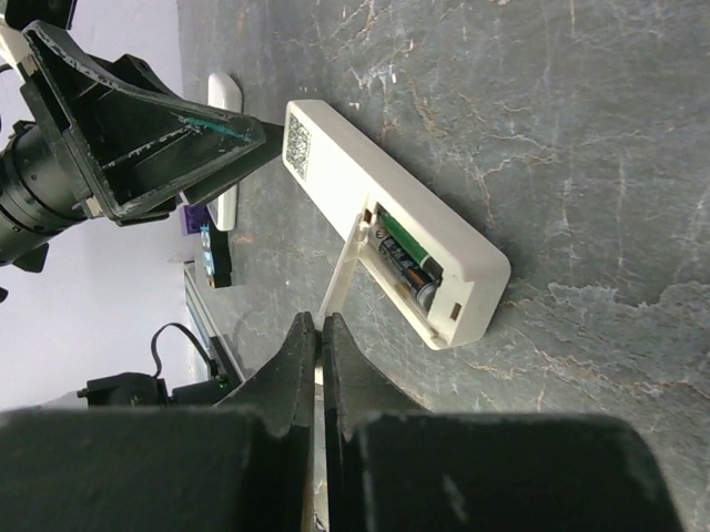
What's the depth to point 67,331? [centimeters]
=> 70.6
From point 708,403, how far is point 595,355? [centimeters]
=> 2.7
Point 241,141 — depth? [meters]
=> 0.228
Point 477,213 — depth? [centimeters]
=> 16.2
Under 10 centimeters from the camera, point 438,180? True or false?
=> False
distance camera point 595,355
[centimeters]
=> 13.1
